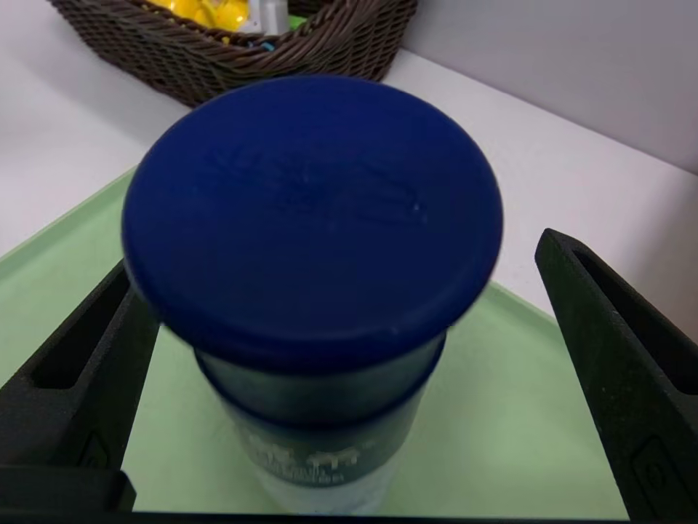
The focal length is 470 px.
From the camera, how far is the surface at (587, 151)?
A: 108.3 centimeters
B: 60.0 centimeters
C: 33.2 centimeters
C
Need depth of the surface at (672, 64) from the camera.
A: 53.5 centimeters
B: 28.7 centimeters
C: 99.9 centimeters
D: 15.4 centimeters
B
Which is farther out, the surface at (683, 453) or the surface at (1, 292)?
A: the surface at (683, 453)
B: the surface at (1, 292)
B
From where the camera stands, is the surface at (480, 346) or the surface at (675, 93) closer?
A: the surface at (480, 346)
B: the surface at (675, 93)
A
How far does the camera sit from the surface at (495, 344)?
A: 17.0 centimeters
B: 24.3 centimeters
C: 34.8 centimeters
B
